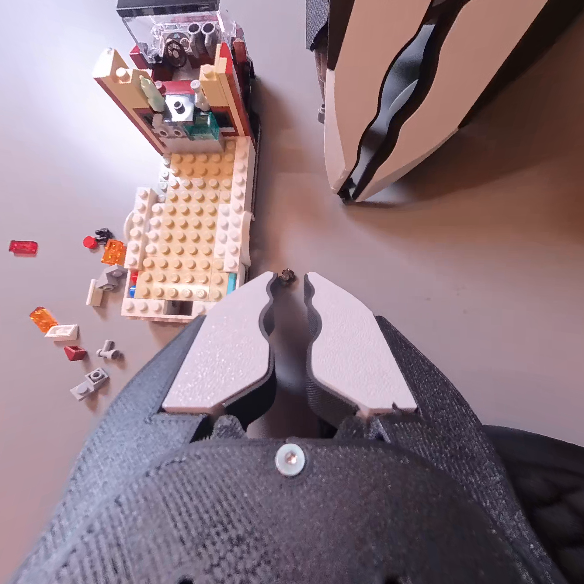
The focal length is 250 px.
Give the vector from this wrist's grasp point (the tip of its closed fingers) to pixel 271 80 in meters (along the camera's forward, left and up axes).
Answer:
(0.029, 0.014, 0.141)

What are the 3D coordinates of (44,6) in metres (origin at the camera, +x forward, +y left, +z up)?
(0.203, 0.205, 0.236)

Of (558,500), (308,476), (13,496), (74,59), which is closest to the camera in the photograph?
(308,476)

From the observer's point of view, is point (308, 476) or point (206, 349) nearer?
point (308, 476)

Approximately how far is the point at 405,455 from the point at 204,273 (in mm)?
118

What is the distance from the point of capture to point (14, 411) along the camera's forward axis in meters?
0.148

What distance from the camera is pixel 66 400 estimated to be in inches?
5.78

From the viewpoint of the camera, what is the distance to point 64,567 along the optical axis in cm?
3.7

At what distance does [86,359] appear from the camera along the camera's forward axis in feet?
0.493

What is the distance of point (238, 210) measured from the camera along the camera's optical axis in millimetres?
133

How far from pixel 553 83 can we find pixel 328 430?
0.254 meters

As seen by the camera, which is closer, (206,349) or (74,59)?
(206,349)

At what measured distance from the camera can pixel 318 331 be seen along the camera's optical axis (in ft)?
0.313

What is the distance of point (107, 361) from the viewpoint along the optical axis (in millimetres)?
149

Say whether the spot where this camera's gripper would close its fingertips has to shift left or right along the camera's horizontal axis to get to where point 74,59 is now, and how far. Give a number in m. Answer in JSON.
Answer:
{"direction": "left", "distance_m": 0.169}

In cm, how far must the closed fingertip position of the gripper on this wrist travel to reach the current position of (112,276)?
11.3

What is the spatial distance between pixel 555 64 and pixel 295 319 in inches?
9.17

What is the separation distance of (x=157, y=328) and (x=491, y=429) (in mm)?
189

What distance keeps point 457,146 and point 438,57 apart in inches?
2.86

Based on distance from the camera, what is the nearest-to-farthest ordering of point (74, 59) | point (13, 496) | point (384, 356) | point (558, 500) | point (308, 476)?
point (308, 476), point (384, 356), point (558, 500), point (13, 496), point (74, 59)

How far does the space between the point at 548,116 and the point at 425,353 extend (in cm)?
16.7

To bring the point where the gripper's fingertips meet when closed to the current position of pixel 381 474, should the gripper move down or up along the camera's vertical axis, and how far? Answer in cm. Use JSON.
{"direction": "down", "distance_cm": 4.5}

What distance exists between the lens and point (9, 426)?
0.481 feet

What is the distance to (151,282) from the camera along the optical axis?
0.443 ft

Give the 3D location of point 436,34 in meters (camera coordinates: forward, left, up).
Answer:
(0.097, -0.058, 0.102)

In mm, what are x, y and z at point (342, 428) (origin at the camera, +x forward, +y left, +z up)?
(59, -12, -33)

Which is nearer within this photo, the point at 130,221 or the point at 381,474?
the point at 381,474
